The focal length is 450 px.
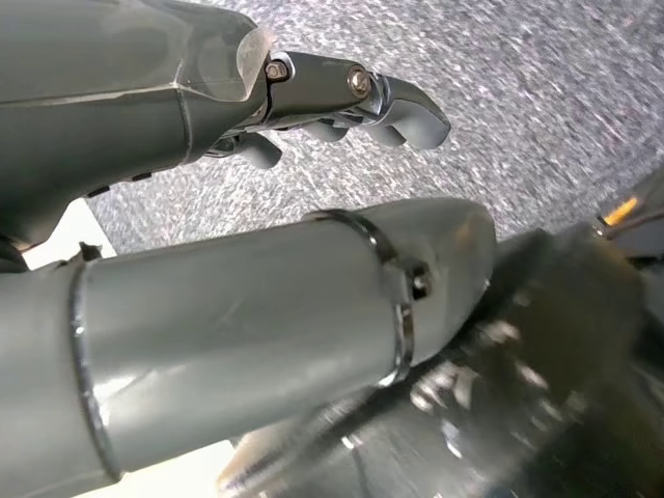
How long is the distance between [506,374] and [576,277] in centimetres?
2.5

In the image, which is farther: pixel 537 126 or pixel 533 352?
pixel 537 126

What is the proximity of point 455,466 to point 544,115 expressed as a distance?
2.063 feet

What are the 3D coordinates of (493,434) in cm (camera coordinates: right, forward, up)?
(2.2, 6.2, -2.6)

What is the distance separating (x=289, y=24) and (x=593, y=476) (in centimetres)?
84.5

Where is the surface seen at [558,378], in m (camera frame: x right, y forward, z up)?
(0.033, 0.065, -0.019)

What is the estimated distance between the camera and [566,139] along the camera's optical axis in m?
0.584

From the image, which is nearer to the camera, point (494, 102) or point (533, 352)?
point (533, 352)

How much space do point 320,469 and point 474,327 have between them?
1.21 inches

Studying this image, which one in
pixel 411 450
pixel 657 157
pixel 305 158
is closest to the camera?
pixel 411 450

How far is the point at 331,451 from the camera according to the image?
65 millimetres

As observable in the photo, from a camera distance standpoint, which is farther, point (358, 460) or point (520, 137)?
point (520, 137)

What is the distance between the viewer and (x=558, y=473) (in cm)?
6.3

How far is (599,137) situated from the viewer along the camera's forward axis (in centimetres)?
56.2

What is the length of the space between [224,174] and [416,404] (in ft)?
3.152

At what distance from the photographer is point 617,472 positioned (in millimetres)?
64

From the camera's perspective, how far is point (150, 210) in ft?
3.823

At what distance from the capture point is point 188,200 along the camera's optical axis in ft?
3.499

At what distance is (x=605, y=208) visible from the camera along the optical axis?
573 mm

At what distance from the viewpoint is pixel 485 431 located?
62 millimetres

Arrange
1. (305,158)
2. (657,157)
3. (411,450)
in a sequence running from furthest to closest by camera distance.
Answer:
(305,158) > (657,157) > (411,450)

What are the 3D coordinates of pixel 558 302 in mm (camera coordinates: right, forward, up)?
(36, 72, -9)
